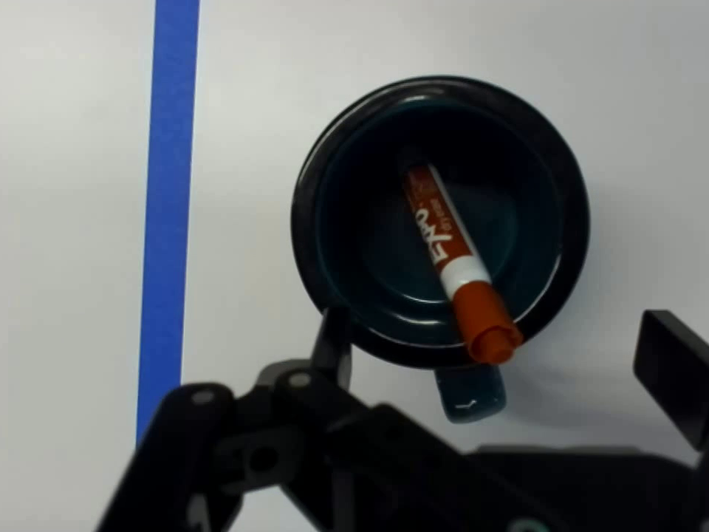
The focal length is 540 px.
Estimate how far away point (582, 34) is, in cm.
26.2
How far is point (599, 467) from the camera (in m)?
0.093
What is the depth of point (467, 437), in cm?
28.3
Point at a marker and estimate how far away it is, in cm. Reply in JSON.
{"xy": [490, 331], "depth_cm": 17.3}
